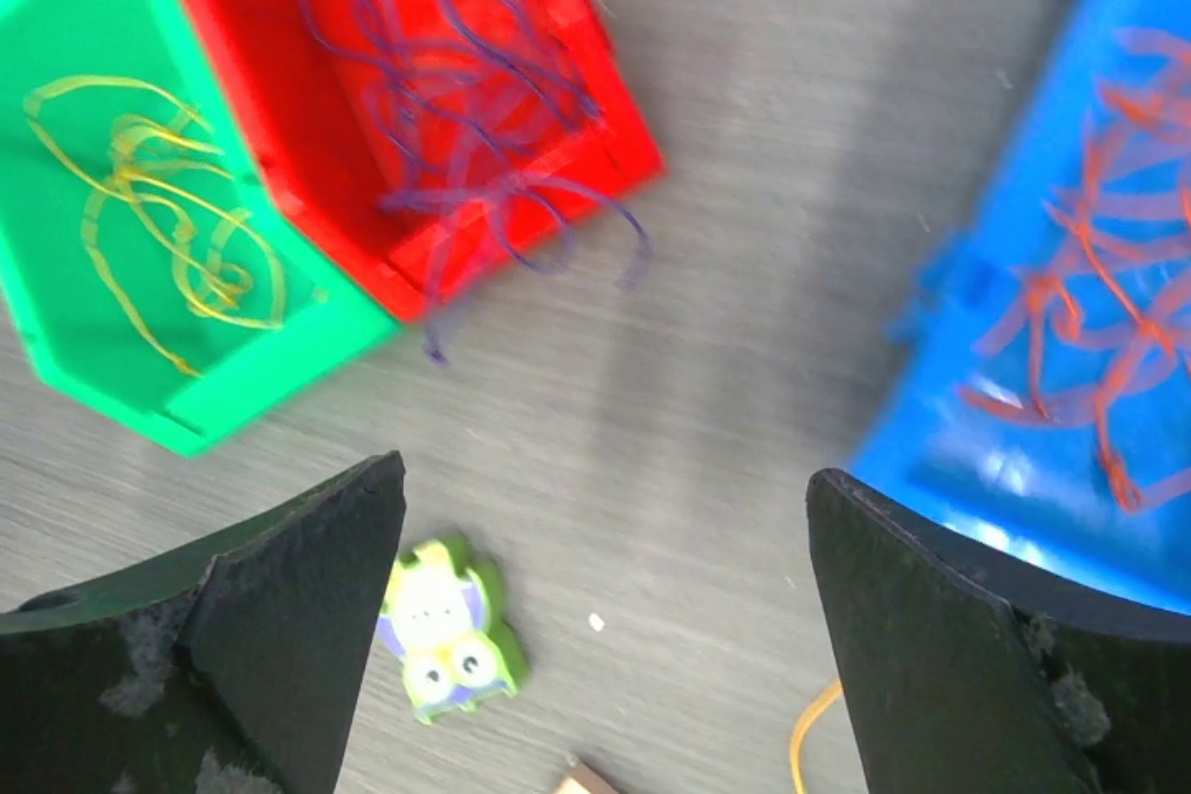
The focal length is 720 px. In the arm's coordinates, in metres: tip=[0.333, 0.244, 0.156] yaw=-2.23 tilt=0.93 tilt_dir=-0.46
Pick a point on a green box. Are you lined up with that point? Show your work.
Green box: at (20, 42)
Going straight down, the gripper lands at: (702, 449)
Error right in the image ≈ -0.258 m
Error up in the image ≈ 0.160 m
Image right, in the arm's axes = (cos(yaw), sin(yaw)) = (cos(-2.23), sin(-2.23)) = (-0.612, -0.790)
Image up, in the arm's axes = (-sin(yaw), cos(yaw)) = (0.790, -0.612)
Move = error right × image right + error up × image up = -0.258 × (-0.612, -0.790) + 0.160 × (0.790, -0.612) = (0.284, 0.106) m
New position = tip + move = (0.333, 0.244) + (0.284, 0.106) = (0.617, 0.350) m
Length of the move = √(0.284² + 0.106²) = 0.303 m
Lined up (within 0.02 m)? 0.303 ≥ 0.02, so no
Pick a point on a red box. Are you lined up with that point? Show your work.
Red box: at (321, 153)
Going straight down, the gripper lands at: (702, 449)
Error right in the image ≈ -0.137 m
Error up in the image ≈ 0.113 m
Image right, in the arm's axes = (cos(yaw), sin(yaw)) = (cos(-2.23), sin(-2.23)) = (-0.612, -0.790)
Image up, in the arm's axes = (-sin(yaw), cos(yaw)) = (0.790, -0.612)
Move = error right × image right + error up × image up = -0.137 × (-0.612, -0.790) + 0.113 × (0.790, -0.612) = (0.173, 0.039) m
New position = tip + move = (0.333, 0.244) + (0.173, 0.039) = (0.506, 0.283) m
Length of the move = √(0.173² + 0.039²) = 0.177 m
Lined up (within 0.02 m)? 0.177 ≥ 0.02, so no
